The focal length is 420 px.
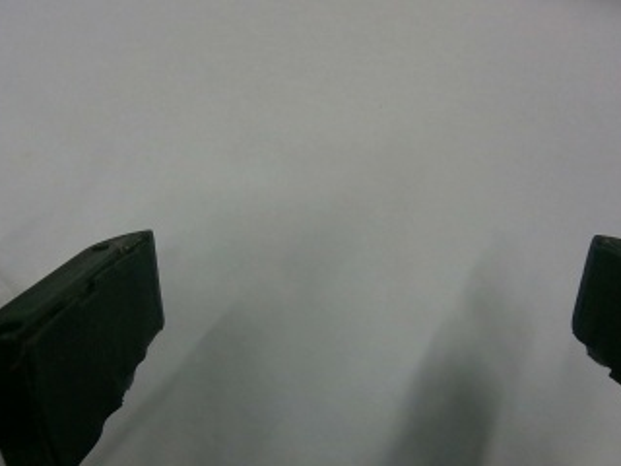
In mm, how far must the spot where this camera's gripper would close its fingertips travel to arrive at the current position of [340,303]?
16

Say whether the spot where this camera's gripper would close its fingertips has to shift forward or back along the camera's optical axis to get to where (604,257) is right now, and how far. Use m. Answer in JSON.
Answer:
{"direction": "back", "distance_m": 0.034}

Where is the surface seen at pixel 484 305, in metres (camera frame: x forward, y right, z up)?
(0.122, 0.051, -0.022)

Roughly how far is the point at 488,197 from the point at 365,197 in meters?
0.04

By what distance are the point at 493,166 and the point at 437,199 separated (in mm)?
30

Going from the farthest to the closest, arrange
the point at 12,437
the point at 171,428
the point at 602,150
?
the point at 602,150 > the point at 171,428 > the point at 12,437

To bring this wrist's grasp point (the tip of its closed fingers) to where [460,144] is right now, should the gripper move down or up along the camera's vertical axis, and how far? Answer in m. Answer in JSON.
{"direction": "up", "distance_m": 0.040}

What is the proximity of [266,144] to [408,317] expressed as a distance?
2.93 inches

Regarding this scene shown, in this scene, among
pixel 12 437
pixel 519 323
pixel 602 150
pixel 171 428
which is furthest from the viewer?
pixel 602 150

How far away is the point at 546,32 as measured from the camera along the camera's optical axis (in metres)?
0.21

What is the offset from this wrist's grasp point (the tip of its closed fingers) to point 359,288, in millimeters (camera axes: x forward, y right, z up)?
(9, -1, -9)

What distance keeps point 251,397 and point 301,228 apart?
0.05 m

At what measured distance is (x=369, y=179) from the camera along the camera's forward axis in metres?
0.14

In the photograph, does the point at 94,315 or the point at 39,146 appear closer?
the point at 94,315

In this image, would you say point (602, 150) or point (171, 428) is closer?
point (171, 428)

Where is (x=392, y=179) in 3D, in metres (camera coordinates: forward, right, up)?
(0.143, 0.028, 0.018)

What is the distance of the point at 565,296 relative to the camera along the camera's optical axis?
0.416ft

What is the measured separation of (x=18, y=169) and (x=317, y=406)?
112 millimetres

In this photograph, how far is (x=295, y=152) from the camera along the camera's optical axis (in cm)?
14.5

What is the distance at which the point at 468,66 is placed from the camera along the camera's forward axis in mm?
182

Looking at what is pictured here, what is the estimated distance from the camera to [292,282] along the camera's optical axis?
11.9 cm

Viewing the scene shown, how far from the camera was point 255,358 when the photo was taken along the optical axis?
4.22 inches

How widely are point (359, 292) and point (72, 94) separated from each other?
0.393ft

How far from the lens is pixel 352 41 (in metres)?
0.18

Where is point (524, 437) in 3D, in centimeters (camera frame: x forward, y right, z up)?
(10.4, 5.4, -5.2)

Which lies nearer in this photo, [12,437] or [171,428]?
[12,437]

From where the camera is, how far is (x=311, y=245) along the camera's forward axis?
126mm
